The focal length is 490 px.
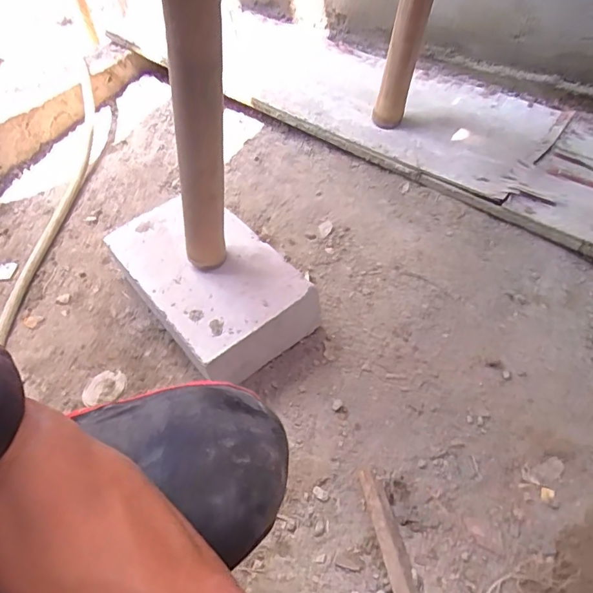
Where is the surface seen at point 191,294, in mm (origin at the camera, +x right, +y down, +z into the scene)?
(-157, -3, 733)

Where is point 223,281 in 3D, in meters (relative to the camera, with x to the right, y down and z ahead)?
(-0.110, -0.023, 0.737)

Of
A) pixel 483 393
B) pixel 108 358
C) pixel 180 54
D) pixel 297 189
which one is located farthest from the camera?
pixel 297 189

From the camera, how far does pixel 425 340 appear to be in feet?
2.506

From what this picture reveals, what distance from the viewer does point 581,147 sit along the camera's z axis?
89.0cm

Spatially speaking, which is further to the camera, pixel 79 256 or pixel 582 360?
pixel 79 256

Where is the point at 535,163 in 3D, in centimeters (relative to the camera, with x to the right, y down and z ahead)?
(42.8, -23.7, 87.4)

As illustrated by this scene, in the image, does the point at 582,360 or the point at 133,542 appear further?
the point at 582,360

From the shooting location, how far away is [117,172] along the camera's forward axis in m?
1.078

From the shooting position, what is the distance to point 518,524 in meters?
0.582

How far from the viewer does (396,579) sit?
535 millimetres

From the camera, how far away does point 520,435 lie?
0.655 m

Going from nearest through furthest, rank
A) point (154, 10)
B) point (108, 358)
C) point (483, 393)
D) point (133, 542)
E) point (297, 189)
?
point (133, 542), point (483, 393), point (108, 358), point (297, 189), point (154, 10)

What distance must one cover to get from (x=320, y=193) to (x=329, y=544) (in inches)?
24.83

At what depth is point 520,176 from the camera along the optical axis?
0.854m

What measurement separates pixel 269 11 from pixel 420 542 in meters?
1.273

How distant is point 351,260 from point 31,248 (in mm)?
635

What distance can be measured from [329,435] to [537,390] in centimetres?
30.3

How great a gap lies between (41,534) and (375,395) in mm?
533

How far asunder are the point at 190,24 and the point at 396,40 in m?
0.706

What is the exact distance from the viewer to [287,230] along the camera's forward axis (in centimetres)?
94.0

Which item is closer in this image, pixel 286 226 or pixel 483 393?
pixel 483 393

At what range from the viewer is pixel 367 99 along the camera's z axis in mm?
1046
